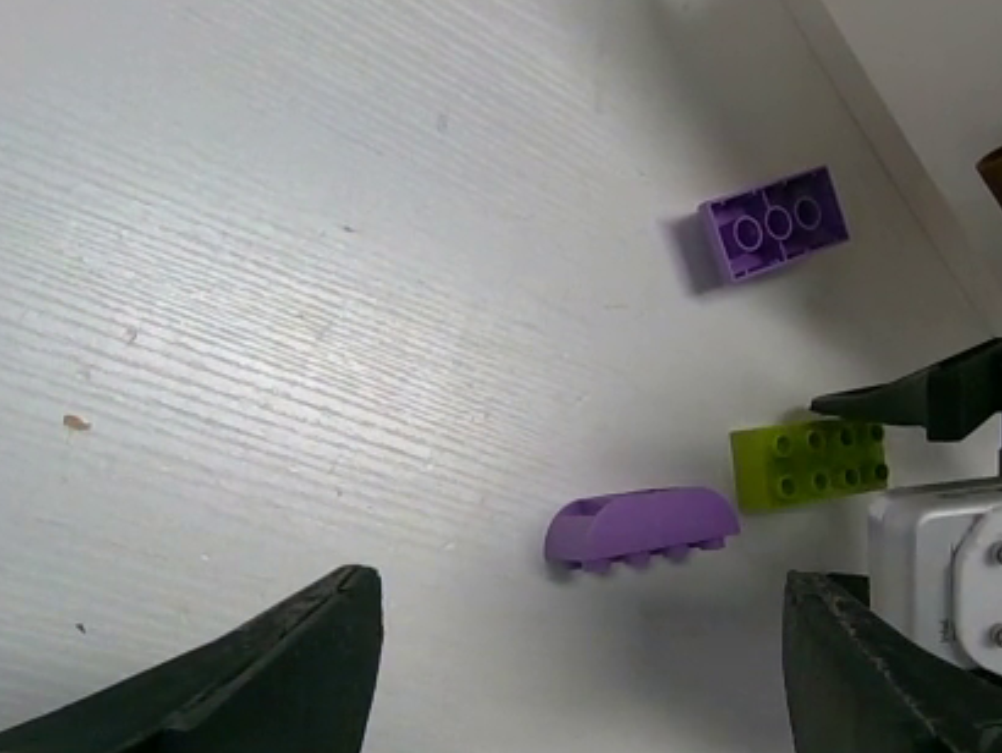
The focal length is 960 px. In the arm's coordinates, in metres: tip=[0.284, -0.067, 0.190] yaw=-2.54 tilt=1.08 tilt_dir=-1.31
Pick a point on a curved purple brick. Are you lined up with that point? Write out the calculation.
Curved purple brick: pixel (636, 529)
Where the gripper would land if lowered straight down: (305, 582)
Gap right in the picture ≈ 0.101 m
Gap up in the picture ≈ 0.018 m
Picture right, in the arm's axes = (cos(yaw), sin(yaw)) = (cos(-2.54), sin(-2.54)) = (-0.824, -0.566)
Picture up, in the arm's axes = (-sin(yaw), cos(yaw)) = (0.566, -0.824)
Move = gap right * picture right + gap up * picture up = 0.101 * (-0.824, -0.566) + 0.018 * (0.566, -0.824) = (-0.073, -0.072) m
Target = tip + move = (0.284, -0.067) + (-0.073, -0.072) = (0.211, -0.139) m
Length of the move = sqrt((-0.073)^2 + (-0.072)^2) = 0.103 m
Lined up (within 0.02 m)? 0.103 >= 0.02, so no
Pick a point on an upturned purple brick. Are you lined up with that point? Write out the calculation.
Upturned purple brick: pixel (773, 226)
Where the gripper would land if lowered straight down: (305, 582)
Gap right in the picture ≈ 0.170 m
Gap up in the picture ≈ 0.139 m
Picture right, in the arm's axes = (cos(yaw), sin(yaw)) = (cos(-2.54), sin(-2.54)) = (-0.824, -0.566)
Picture up, in the arm's axes = (-sin(yaw), cos(yaw)) = (0.566, -0.824)
Move = gap right * picture right + gap up * picture up = 0.170 * (-0.824, -0.566) + 0.139 * (0.566, -0.824) = (-0.061, -0.211) m
Target = tip + move = (0.284, -0.067) + (-0.061, -0.211) = (0.223, -0.278) m
Length of the move = sqrt((-0.061)^2 + (-0.211)^2) = 0.220 m
Lined up (within 0.02 m)? 0.220 >= 0.02, so no
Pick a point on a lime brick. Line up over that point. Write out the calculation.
Lime brick: pixel (807, 463)
Where the gripper would land if lowered straight down: (305, 582)
Gap right in the picture ≈ 0.188 m
Gap up in the picture ≈ 0.047 m
Picture right, in the arm's axes = (cos(yaw), sin(yaw)) = (cos(-2.54), sin(-2.54)) = (-0.824, -0.566)
Picture up, in the arm's axes = (-sin(yaw), cos(yaw)) = (0.566, -0.824)
Move = gap right * picture right + gap up * picture up = 0.188 * (-0.824, -0.566) + 0.047 * (0.566, -0.824) = (-0.128, -0.145) m
Target = tip + move = (0.284, -0.067) + (-0.128, -0.145) = (0.156, -0.212) m
Length of the move = sqrt((-0.128)^2 + (-0.145)^2) = 0.193 m
Lined up already (within 0.02 m)? 0.193 >= 0.02, so no
